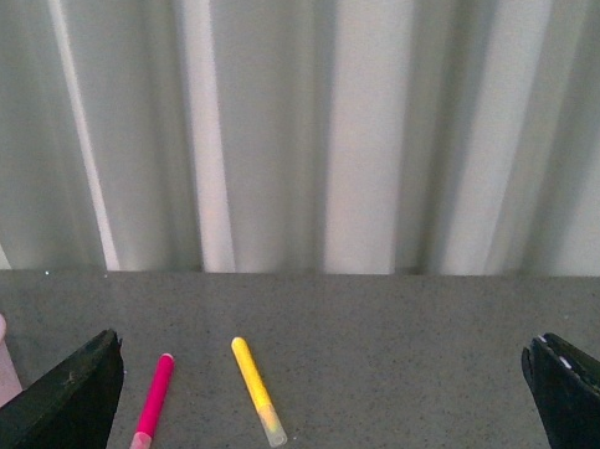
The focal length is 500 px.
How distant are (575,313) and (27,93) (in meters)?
0.702

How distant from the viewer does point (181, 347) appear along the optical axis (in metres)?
0.522

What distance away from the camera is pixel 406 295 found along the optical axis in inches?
24.41

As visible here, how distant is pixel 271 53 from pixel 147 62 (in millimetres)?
142

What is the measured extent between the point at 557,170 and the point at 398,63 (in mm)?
266

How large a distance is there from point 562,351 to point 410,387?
414 millimetres

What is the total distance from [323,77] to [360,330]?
0.288 metres

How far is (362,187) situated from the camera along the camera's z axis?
60.6 cm

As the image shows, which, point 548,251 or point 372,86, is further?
point 548,251

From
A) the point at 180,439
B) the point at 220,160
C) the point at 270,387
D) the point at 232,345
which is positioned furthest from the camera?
the point at 220,160

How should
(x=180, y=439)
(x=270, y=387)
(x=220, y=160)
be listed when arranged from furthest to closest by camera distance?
(x=220, y=160) → (x=270, y=387) → (x=180, y=439)

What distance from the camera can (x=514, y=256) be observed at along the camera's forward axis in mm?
691

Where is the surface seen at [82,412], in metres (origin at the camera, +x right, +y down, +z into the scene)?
(-0.037, 0.032, 0.081)

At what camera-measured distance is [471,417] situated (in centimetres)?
44.6

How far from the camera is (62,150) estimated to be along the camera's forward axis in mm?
628

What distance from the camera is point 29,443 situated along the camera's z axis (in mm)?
68

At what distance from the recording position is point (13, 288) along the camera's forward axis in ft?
2.012

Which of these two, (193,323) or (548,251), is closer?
(193,323)

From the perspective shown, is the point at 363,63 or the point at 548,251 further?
the point at 548,251

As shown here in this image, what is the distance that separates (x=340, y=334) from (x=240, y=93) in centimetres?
28.7

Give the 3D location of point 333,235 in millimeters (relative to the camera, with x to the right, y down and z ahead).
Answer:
(43, 14, 649)

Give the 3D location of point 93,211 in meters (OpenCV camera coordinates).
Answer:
(-0.271, -0.017, 0.637)

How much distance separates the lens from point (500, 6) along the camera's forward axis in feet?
1.681
